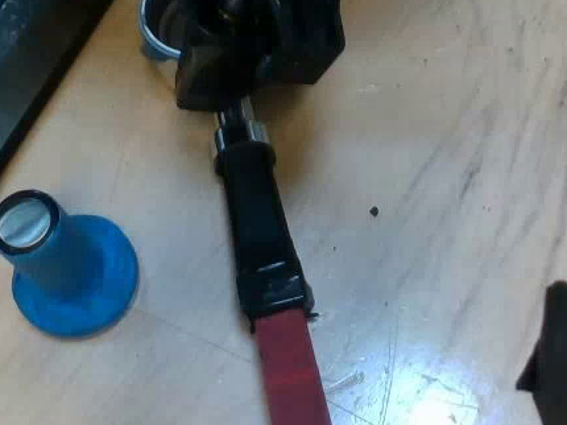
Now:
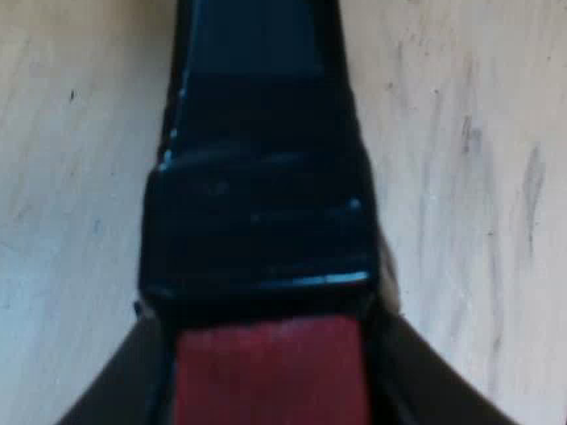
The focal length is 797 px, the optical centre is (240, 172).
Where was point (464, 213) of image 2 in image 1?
[551, 147]
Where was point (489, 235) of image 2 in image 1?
out of view
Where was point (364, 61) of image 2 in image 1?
[493, 30]
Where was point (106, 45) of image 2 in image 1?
out of view
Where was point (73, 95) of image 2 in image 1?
hidden
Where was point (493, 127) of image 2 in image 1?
out of view
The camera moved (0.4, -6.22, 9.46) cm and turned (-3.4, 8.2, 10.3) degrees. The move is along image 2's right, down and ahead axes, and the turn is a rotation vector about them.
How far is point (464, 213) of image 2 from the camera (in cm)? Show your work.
Match in image 1: (551, 147)
Lens distortion: small
With the camera's turn undone = (551, 147) rotated by (3.4, -8.2, -10.3) degrees = (414, 59)
Parallax in y = 59 - 213 = -154 px
Pixels from centre = 59 - 172 = -113 px
Depth = (focal length * move down - pixels from centre * move ahead) / parallax = (797 * (-6.22) - (-113) * 9.46) / (-154) = (-4957.34 - (-1068.98)) / (-154) = -3888.36 / (-154) = 25.2 cm
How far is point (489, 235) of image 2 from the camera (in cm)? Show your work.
Match in image 1: out of view, so can't triangulate
Estimated depth: about 25.2 cm
